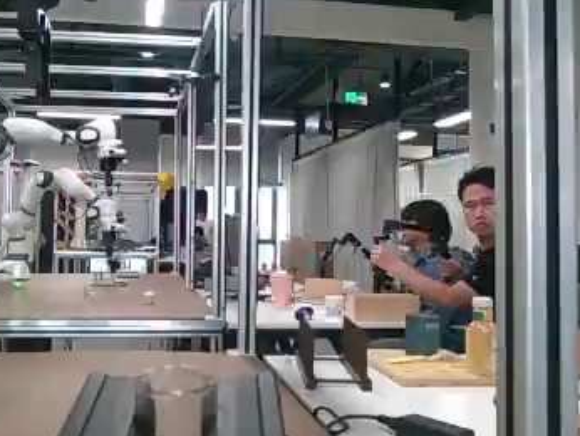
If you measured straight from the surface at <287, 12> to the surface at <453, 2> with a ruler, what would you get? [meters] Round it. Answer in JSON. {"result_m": 1.6}
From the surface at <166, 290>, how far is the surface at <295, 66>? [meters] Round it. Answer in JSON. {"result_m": 4.1}
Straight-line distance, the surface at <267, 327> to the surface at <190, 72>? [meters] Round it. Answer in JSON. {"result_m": 1.2}
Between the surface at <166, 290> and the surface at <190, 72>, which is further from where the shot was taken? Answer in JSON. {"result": "surface at <166, 290>"}
